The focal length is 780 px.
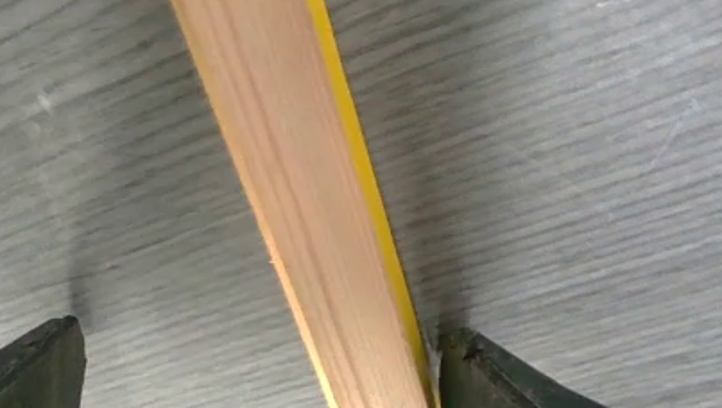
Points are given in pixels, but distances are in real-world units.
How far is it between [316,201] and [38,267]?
60 mm

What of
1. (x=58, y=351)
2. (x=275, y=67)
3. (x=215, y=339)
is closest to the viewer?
(x=275, y=67)

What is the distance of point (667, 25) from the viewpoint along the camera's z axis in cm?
12.2

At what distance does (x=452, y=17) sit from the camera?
120 millimetres

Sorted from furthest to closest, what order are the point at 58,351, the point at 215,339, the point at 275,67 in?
the point at 215,339
the point at 58,351
the point at 275,67

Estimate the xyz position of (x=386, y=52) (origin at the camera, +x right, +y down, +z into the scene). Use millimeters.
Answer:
(3, -23, 122)

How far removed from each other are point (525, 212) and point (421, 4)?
0.04m

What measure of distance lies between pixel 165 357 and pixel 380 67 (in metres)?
0.07

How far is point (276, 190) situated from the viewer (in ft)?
0.38

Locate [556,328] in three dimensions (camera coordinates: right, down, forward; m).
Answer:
(0.036, 0.024, 0.150)

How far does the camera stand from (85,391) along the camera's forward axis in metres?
0.16

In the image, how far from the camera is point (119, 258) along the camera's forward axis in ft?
0.46

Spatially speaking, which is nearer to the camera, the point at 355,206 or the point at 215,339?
the point at 355,206

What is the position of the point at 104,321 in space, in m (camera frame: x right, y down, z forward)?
(-0.050, 0.023, 0.147)

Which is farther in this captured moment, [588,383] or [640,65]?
[588,383]

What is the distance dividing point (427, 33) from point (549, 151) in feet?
0.10

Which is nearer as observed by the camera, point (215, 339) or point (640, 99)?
point (640, 99)

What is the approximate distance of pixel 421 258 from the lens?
0.464 ft

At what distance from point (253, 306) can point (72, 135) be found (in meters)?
0.05

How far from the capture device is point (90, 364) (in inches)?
5.99

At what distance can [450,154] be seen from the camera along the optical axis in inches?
5.17

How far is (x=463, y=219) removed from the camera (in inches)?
5.42

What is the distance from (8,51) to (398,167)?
6.6 centimetres
